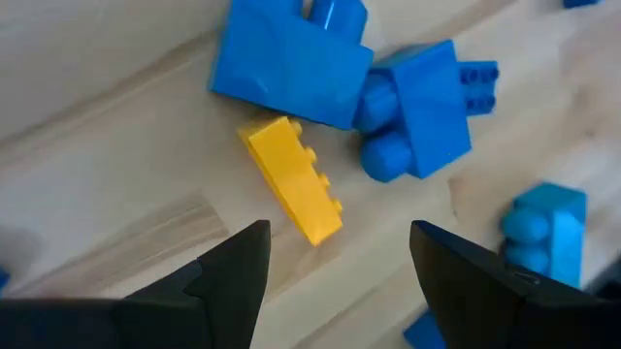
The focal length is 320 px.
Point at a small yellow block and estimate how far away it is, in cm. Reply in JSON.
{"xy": [290, 181], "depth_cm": 14.2}
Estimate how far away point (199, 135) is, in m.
0.151
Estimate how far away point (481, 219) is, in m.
0.247
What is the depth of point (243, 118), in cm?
15.6
